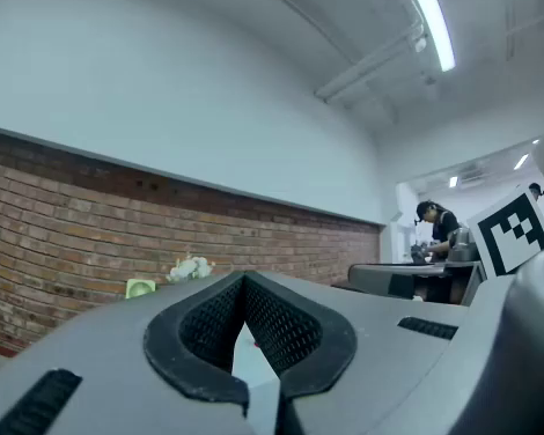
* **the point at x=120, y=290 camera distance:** 632 mm
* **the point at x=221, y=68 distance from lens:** 915 mm
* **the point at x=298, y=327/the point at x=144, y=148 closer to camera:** the point at x=298, y=327
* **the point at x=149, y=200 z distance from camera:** 752 mm
